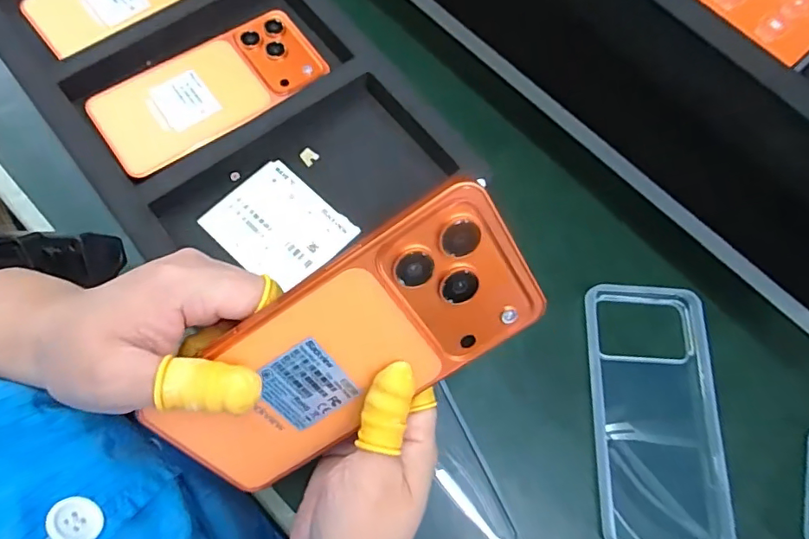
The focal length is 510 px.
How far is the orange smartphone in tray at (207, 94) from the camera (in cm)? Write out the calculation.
Edge pixels: (105, 142), (304, 34)
Physical span ≈ 16.4 cm
Span in pixels = sqrt((304 - 105)^2 + (142 - 34)^2) = 226 px
Depth = focal length * physical span / span in pixels = 510 * 16.4 / 226 = 37.0 cm
